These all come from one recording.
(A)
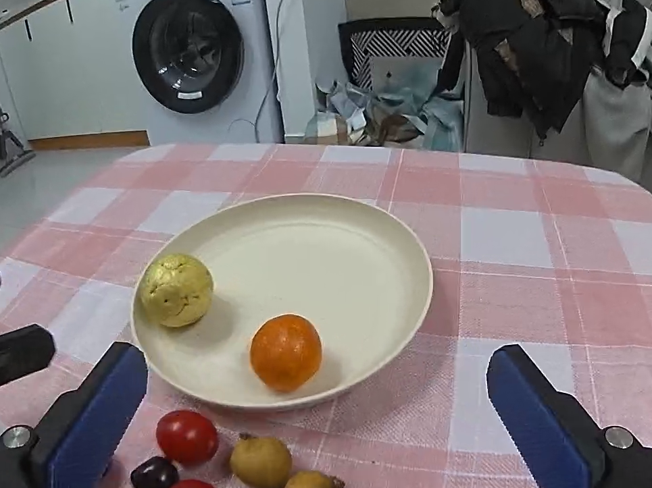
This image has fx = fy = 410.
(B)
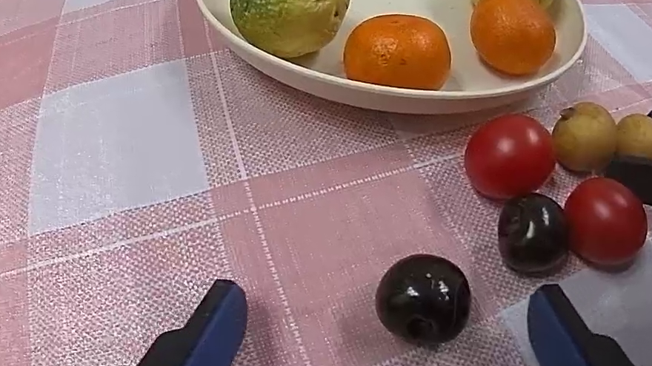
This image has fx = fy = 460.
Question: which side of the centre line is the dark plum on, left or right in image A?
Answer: left

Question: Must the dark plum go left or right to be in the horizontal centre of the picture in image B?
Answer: left

